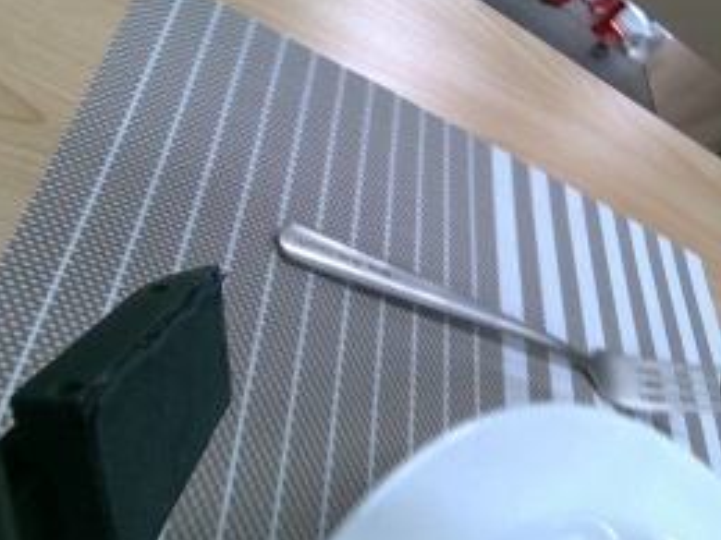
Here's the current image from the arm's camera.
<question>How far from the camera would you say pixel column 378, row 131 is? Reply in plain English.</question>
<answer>Pixel column 378, row 131 is at a depth of 23.6 cm.</answer>
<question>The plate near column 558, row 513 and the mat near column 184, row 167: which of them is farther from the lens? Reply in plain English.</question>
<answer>Depth comparison of the plate near column 558, row 513 and the mat near column 184, row 167: the farther is the mat.</answer>
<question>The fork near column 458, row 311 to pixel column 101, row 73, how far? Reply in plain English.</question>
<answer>A string stretched from the fork near column 458, row 311 to pixel column 101, row 73 would measure 13.5 cm.</answer>
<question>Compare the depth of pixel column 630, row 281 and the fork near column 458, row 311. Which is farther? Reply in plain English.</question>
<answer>Comparing how far pixel column 630, row 281 and the fork near column 458, row 311 are from the camera, the farther is pixel column 630, row 281.</answer>
